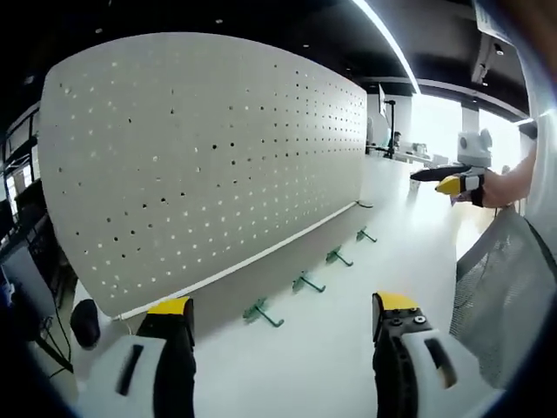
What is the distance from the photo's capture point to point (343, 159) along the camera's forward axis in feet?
1.433

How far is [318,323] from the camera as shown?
8.13 inches

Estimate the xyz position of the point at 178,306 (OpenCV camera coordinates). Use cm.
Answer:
(-6.0, 5.4, 8.5)

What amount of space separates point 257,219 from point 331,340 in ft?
0.707

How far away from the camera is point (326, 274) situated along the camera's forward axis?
29.2cm

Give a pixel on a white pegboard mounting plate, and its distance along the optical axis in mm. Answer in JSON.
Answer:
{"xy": [199, 148], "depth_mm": 201}

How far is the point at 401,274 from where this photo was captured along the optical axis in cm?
26.8

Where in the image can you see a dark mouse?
[84, 321]

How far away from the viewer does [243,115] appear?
22.4 cm

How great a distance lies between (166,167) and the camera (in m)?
0.180

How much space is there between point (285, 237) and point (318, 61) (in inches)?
164.94

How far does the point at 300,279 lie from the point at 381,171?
1.059 meters

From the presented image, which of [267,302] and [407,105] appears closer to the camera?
[267,302]

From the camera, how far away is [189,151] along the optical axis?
19.3cm

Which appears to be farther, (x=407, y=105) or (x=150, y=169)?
(x=407, y=105)

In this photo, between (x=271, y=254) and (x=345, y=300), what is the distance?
0.163m

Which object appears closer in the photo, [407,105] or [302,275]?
[302,275]

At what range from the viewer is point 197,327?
0.632 feet

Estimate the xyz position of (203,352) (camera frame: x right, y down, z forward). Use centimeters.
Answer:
(-9.5, 16.9, 16.1)
